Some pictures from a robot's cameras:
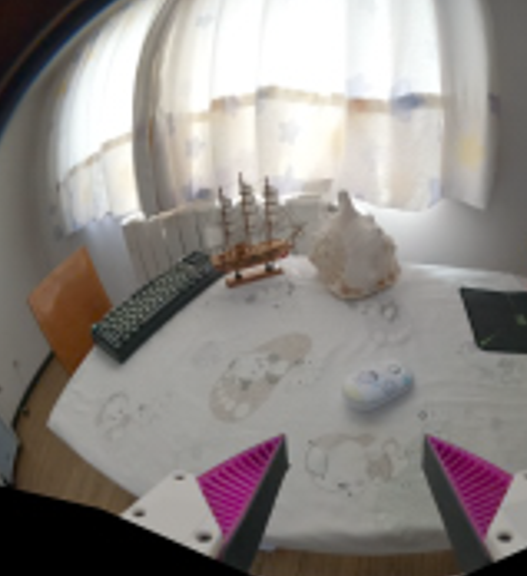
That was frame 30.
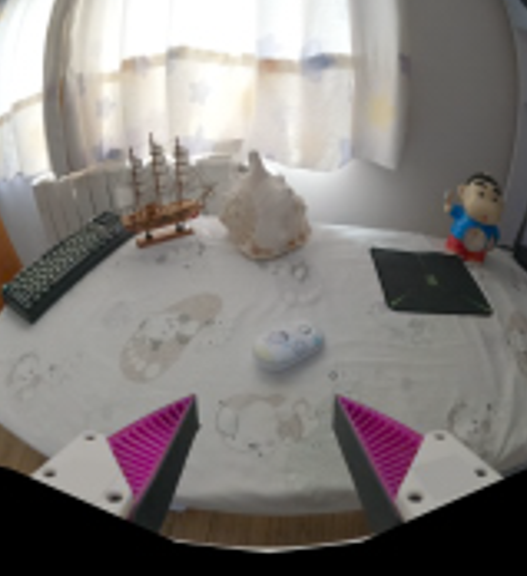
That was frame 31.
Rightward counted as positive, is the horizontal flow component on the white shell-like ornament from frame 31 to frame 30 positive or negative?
positive
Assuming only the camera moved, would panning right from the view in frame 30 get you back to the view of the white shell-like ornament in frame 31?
yes
